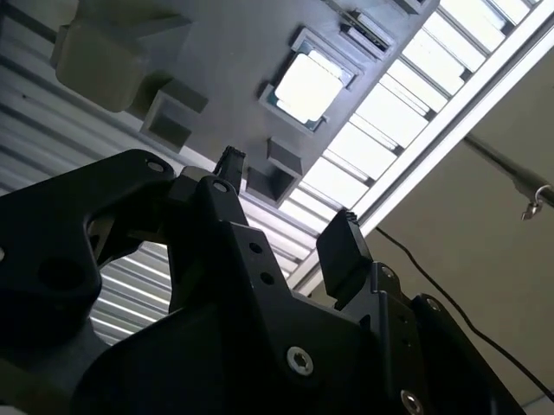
Report the depth value at pixel (310, 317). 7.7 cm
Is the gap between the camera and pixel (531, 213) smaller than 110 cm? Write 1 for yes and 0 for no. 1
Would you say pixel (483, 169) or pixel (408, 49) is farther from the camera? Pixel (483, 169)
